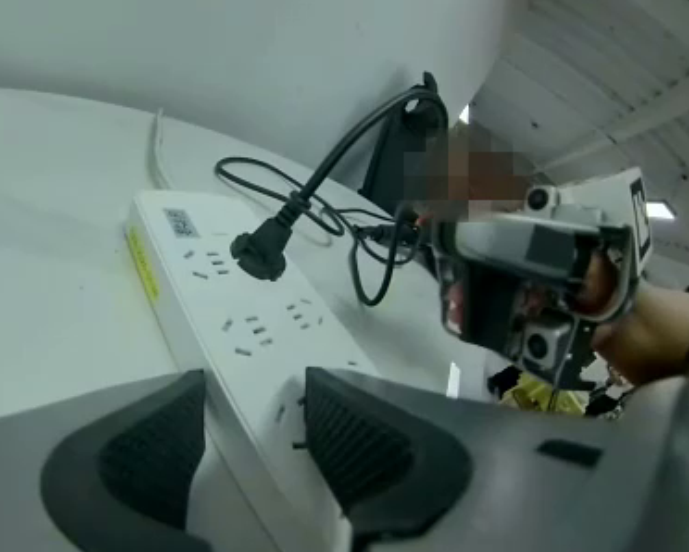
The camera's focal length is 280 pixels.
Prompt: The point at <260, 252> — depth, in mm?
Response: roughly 131 millimetres

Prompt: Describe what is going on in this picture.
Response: A gripper with two dark ridged fingers is positioned over a white surface, close to a long object with rows of slots. A dark cable with a connector on its end hangs above that object. On the right, a hand is near a handheld device with camera lenses, and part of the picture is pixelated.

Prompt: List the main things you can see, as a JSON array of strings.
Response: ["white power strip", "black plug", "black cable", "gripper fingers", "white table", "hand", "handheld device with cameras", "ceiling lights"]

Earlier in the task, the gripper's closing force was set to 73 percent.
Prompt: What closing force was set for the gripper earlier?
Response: 73 percent

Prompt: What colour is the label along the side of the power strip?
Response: The label is yellow.

